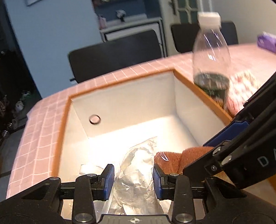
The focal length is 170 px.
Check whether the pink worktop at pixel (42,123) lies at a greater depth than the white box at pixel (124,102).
Yes
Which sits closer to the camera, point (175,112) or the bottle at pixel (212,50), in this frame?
The bottle at pixel (212,50) is closer to the camera.
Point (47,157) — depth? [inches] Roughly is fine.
I'd say 13 in.
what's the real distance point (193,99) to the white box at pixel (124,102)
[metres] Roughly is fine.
Straight line: 0.14 m.
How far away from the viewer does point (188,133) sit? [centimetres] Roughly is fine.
It's about 32 cm away.
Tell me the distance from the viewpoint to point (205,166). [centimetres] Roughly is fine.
Roughly 11 cm.
